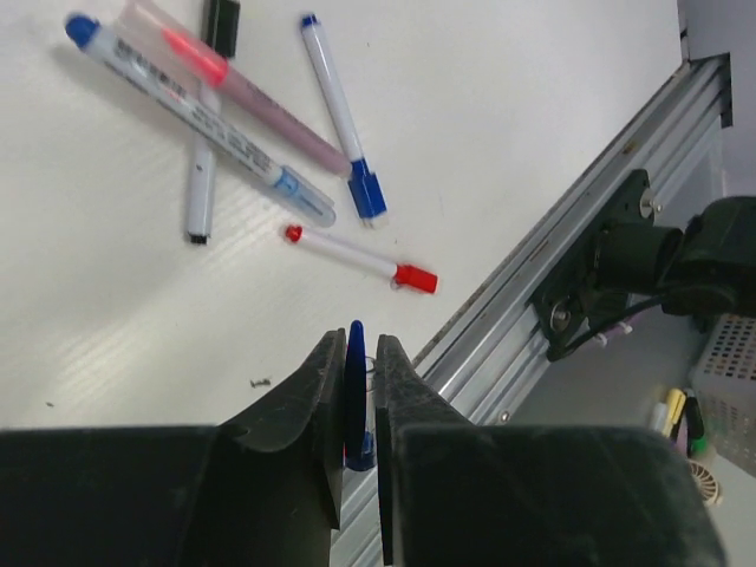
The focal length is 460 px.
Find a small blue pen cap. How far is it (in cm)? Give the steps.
Pixel: (363, 183)
Opposite edges: (355, 160), (377, 227)
Apparent size = √((377 − 355)² + (227 − 160)²) = 71 px
True size ≈ 4.2 cm
Depth = focal length × true size / apparent size = 460 × 4.2 / 71 = 27.2 cm
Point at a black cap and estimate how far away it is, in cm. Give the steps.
Pixel: (221, 44)
Opposite edges: (203, 26), (237, 30)
Apparent size = √((237 − 203)² + (30 − 26)²) = 34 px
True size ≈ 1.4 cm
Depth = focal length × true size / apparent size = 460 × 1.4 / 34 = 18.9 cm
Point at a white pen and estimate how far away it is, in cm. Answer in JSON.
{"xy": [96, 40], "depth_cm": 15.3}
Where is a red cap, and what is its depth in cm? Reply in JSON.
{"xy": [410, 277], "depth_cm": 28.5}
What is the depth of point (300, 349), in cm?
25.8
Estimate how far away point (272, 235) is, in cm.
23.4
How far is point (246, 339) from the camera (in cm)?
23.6
